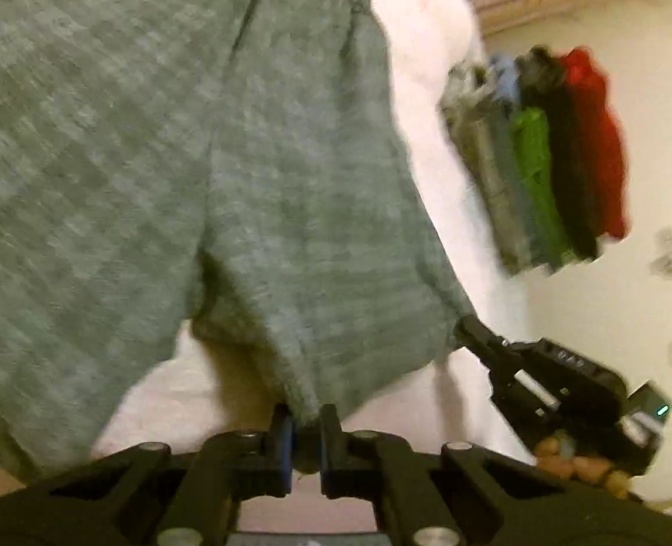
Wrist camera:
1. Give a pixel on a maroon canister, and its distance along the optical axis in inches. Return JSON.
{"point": null, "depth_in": null}
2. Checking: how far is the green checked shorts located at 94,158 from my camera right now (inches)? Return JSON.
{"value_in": 5.1}
